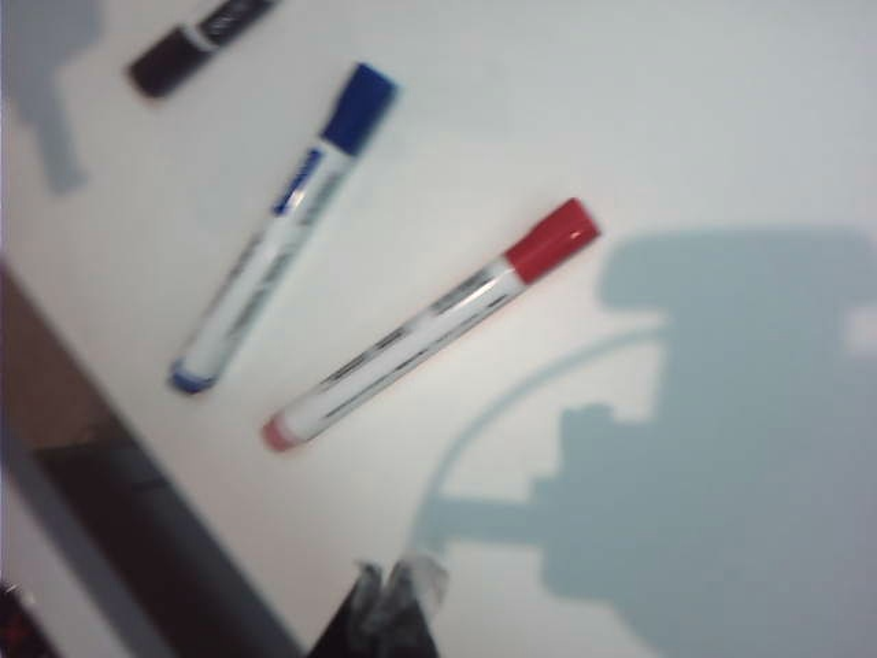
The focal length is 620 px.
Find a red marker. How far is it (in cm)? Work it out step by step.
Location: (432, 325)
Endpoints: (270, 446), (589, 214)
Apparent size = √((589 − 270)² + (446 − 214)²) = 394 px
Actual size ≈ 15.2 cm
Distance = focal length × actual size / apparent size = 620 × 15.2 / 394 = 23.9 cm
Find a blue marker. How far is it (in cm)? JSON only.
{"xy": [282, 225], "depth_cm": 24.4}
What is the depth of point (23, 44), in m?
0.290
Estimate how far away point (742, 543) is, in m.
0.213
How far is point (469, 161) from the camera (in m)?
0.238
